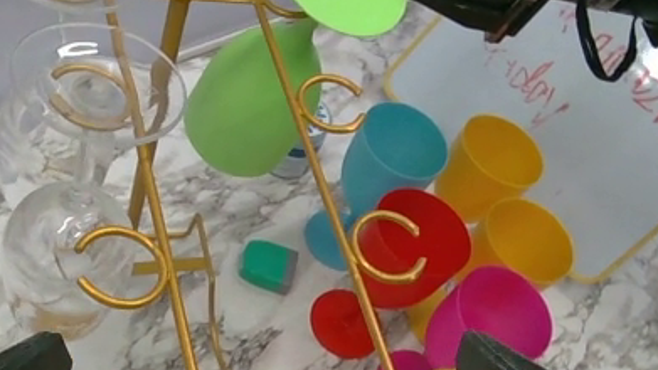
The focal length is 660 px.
Teleop here, how wide is the teal eraser so I can set the jaws (centimetres)?
Answer: 5.4
Camera-to-teal eraser range (centimetres)?
Answer: 63.8
